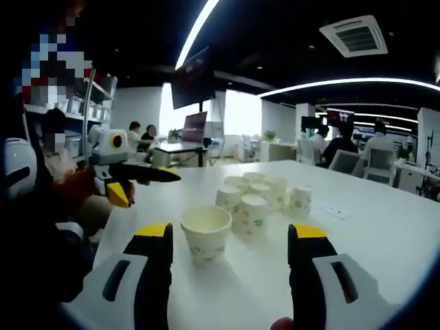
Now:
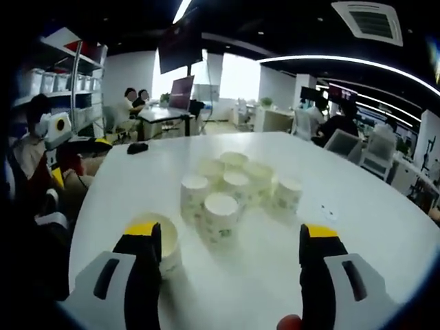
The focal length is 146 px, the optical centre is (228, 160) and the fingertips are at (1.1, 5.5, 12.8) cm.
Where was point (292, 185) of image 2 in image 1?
[305, 188]
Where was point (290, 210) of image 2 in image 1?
[305, 209]
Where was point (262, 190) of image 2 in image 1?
[280, 197]
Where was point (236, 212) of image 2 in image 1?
[265, 205]
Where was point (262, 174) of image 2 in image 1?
[280, 183]
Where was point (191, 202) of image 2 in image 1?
[227, 205]
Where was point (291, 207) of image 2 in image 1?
[306, 207]
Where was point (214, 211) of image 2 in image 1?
[250, 203]
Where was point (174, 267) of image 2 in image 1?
[216, 252]
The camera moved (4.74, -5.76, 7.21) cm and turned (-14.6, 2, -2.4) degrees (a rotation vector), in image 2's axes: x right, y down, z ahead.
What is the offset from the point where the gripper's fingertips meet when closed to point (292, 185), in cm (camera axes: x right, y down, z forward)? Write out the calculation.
Match in image 1: (305, 188)
Lens distortion: too large to triangulate
Estimated depth ≈ 26.5 cm
Right of the camera ≈ 12.5 cm
Down from the camera ≈ 5.0 cm
From the fingertips = (right, down, depth) - fingertips = (12.5, 5.0, 26.5) - (1.1, 5.5, 12.8) = (11.4, -0.5, 13.7) cm
Between the fingers? no
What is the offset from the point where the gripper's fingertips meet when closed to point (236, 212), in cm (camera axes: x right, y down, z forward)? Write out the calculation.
Match in image 1: (265, 205)
Lens distortion: small
Corrected for the turn = (265, 205) rotated by (14.6, -2, 2.4) degrees = (257, 168)
Disparity in y = 168 - 212 = -44 px
Pixels from centre = 168 - 160 = 8 px
Depth = (focal length * move down - pixels from centre * move ahead) / disparity = (146 * (-5.76) - 8 * 7.21) / (-44) = (-840.96 - 57.68) / (-44) = -898.64 / (-44) = 20.4 cm
Right of the camera ≈ 1.1 cm
Down from the camera ≈ 7.6 cm
From the fingertips = (right, down, depth) - fingertips = (1.1, 7.6, 20.4) - (1.1, 5.5, 12.8) = (0.0, 2.1, 7.6) cm
Between the fingers? no
